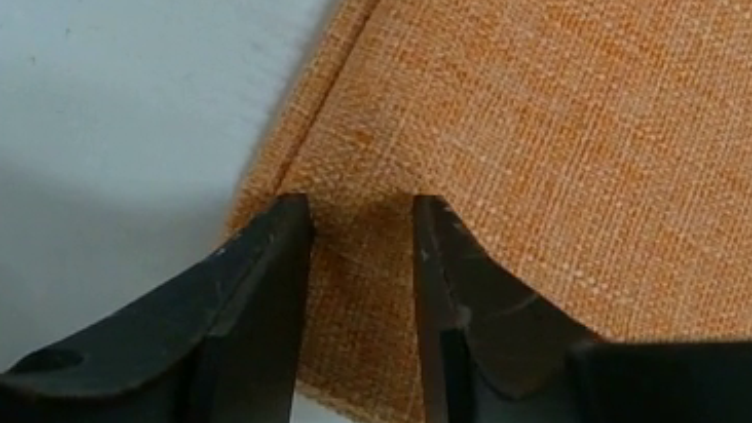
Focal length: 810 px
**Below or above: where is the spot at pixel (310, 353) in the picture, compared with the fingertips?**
below

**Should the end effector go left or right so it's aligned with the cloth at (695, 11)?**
right

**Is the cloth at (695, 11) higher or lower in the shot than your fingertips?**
higher

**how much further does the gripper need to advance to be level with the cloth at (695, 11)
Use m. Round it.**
0.04

